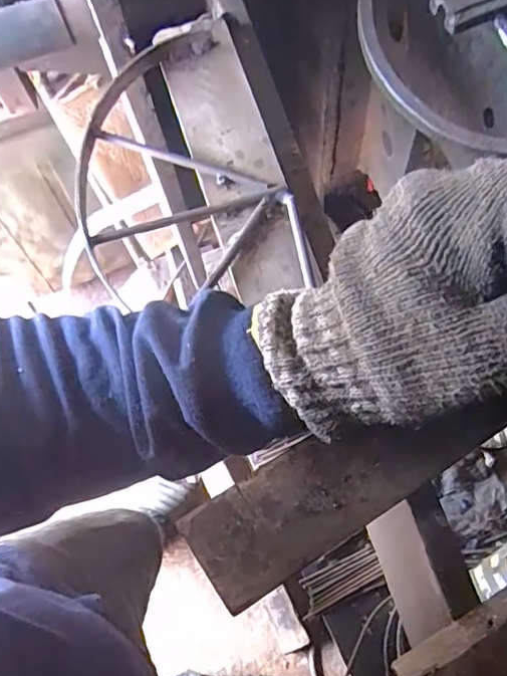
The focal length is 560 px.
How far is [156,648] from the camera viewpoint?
1.115 meters

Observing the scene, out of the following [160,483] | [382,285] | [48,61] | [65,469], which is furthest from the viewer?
[160,483]

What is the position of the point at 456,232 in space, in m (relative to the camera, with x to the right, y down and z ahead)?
(0.066, -0.034, 0.181)

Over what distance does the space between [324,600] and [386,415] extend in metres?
0.664

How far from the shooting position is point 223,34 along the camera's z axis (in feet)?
1.277

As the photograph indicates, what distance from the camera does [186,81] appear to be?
0.382m

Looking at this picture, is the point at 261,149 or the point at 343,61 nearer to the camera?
the point at 261,149

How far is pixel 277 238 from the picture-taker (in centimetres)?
34.1

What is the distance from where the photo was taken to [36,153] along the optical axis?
1025 mm

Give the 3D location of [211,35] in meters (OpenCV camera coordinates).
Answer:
(-0.025, -0.190, 0.389)

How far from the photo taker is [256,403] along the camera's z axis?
8.89 inches

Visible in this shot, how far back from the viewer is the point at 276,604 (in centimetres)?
109.7

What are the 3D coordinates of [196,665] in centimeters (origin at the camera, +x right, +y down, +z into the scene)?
(-11.9, 67.1, 109.1)

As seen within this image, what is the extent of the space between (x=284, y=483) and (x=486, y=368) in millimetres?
109

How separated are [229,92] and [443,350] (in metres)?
0.258

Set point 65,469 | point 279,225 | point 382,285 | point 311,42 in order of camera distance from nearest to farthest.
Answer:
1. point 382,285
2. point 65,469
3. point 279,225
4. point 311,42

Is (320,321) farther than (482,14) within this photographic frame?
No

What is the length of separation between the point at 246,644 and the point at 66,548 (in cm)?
70.1

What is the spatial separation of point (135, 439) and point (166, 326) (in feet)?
0.166

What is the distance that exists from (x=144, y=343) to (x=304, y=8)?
1.511 feet

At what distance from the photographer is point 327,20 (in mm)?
602

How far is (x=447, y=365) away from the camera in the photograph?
0.188 metres

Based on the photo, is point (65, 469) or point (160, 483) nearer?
point (65, 469)
